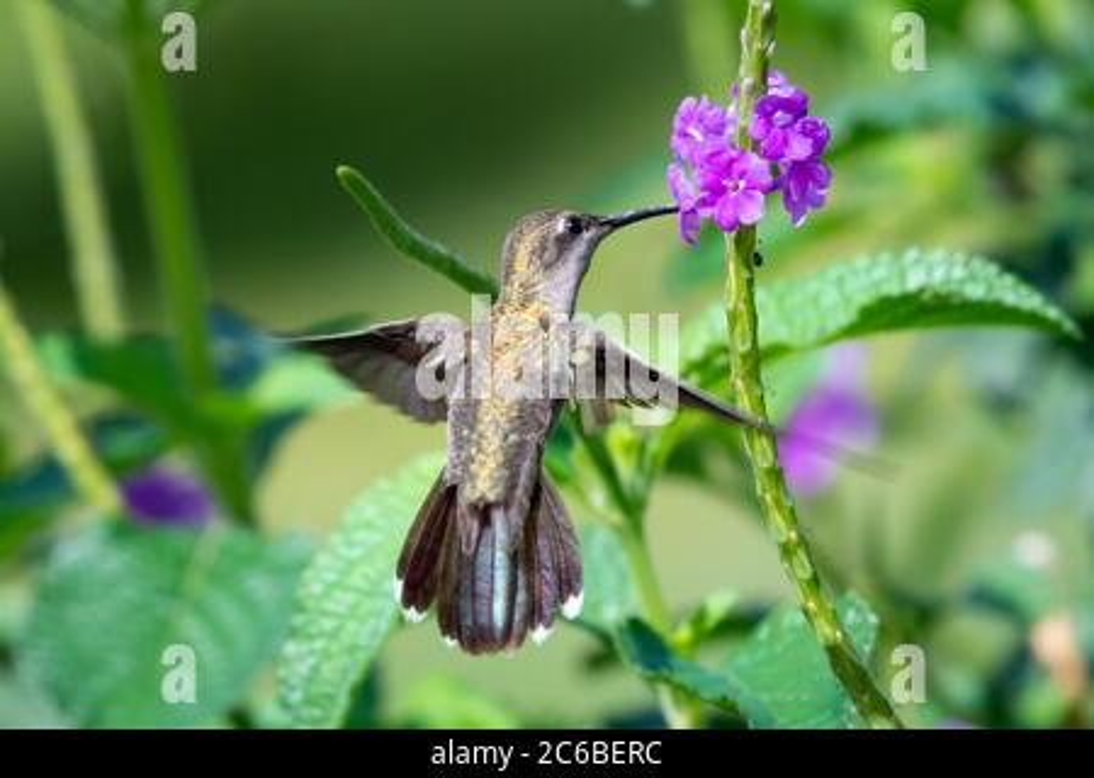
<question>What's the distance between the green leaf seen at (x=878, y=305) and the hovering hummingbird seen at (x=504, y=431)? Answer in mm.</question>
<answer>78</answer>
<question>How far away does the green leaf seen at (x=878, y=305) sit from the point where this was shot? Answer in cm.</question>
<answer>54.9</answer>
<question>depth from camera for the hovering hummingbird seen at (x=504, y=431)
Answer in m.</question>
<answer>0.513</answer>
